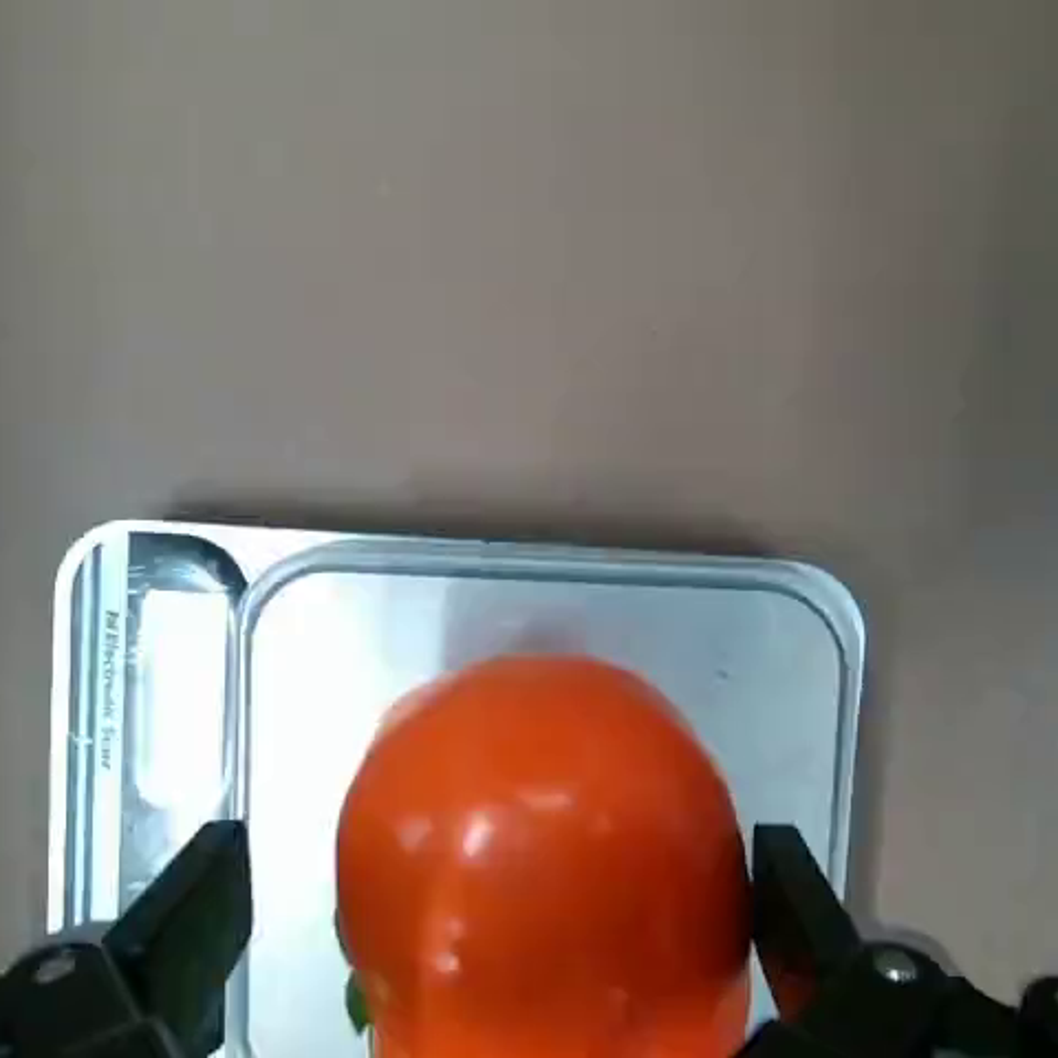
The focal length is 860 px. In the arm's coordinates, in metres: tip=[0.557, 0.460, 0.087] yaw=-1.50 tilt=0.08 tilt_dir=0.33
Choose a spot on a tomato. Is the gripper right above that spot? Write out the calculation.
Tomato: at (541, 847)
Going straight down, the gripper lands at: (506, 831)
Gap right in the picture ≈ 0.008 m
Gap up in the picture ≈ 0.010 m
Picture right, in the arm's axes = (cos(yaw), sin(yaw)) = (cos(-1.50), sin(-1.50)) = (0.071, -0.997)
Picture up, in the arm's axes = (-sin(yaw), cos(yaw)) = (0.997, 0.071)
Move = gap right × picture right + gap up × picture up = 0.008 × (0.071, -0.997) + 0.010 × (0.997, 0.071) = (0.011, -0.007) m
Goal = tip + move = (0.557, 0.460) + (0.011, -0.007) = (0.568, 0.453) m
Length of the move = √(0.011² + (-0.007)²) = 0.013 m
Lined up (within 0.02 m)? 0.013 < 0.02, so yes
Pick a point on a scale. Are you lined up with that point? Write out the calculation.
Scale: at (776, 662)
Going straight down, the gripper lands at: (506, 831)
Gap right in the picture ≈ 0.062 m
Gap up in the picture ≈ 0.022 m
Picture right, in the arm's axes = (cos(yaw), sin(yaw)) = (cos(-1.50), sin(-1.50)) = (0.071, -0.997)
Picture up, in the arm's axes = (-sin(yaw), cos(yaw)) = (0.997, 0.071)
Move = gap right × picture right + gap up × picture up = 0.062 × (0.071, -0.997) + 0.022 × (0.997, 0.071) = (0.026, -0.060) m
Goal = tip + move = (0.557, 0.460) + (0.026, -0.060) = (0.583, 0.400) m
Length of the move = √(0.026² + (-0.060)²) = 0.065 m
Lined up (within 0.02 m)? 0.065 ≥ 0.02, so no
